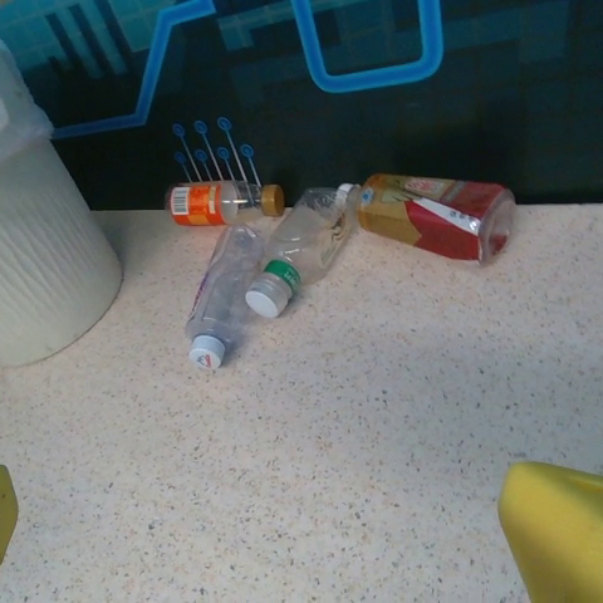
[request] Leave the rightmost of the two items and take the other. Which one gets taken, the green-capped bottle at (307, 244) or the amber bottle at (435, 217)?
[reply] The green-capped bottle
[request] Counting the amber bottle at (435, 217) and the pale-capped bottle at (220, 294), how many lie further right in the image than the pale-capped bottle at (220, 294): none or one?
[reply] One
